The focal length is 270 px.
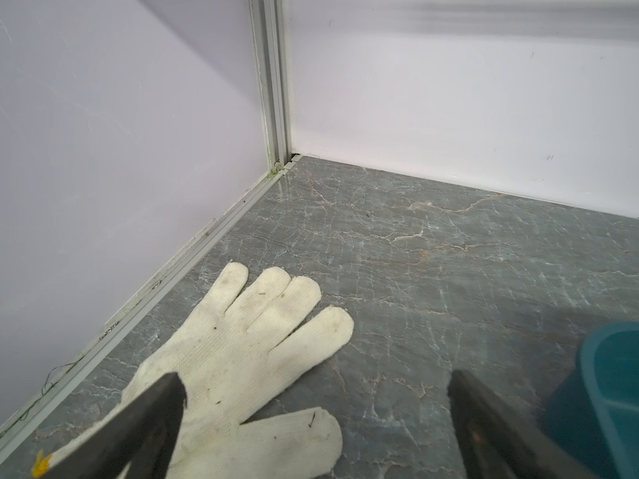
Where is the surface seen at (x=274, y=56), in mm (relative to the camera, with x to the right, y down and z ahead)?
(-69, -260, 404)

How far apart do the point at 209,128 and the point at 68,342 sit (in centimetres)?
26.7

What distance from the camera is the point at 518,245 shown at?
304mm

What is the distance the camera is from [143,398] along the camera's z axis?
0.076 meters

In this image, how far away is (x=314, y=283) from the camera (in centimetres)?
26.2

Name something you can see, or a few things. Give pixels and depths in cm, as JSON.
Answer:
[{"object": "glove", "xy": [246, 331], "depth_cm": 22.2}]

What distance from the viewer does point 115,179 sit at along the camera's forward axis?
256mm

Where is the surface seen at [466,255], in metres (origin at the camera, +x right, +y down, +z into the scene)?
(0.157, 0.015, 0.294)

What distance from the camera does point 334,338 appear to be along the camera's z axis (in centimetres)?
22.0

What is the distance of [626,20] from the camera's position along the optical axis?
279 millimetres

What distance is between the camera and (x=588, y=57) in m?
0.302

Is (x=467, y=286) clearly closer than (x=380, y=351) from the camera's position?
No

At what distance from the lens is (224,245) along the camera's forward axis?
306 millimetres

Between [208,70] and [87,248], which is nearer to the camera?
[87,248]

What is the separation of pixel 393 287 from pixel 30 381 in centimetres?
33.3

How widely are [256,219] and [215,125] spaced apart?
134 mm

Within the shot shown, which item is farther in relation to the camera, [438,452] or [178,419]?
[438,452]

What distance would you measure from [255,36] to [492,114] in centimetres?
34.0
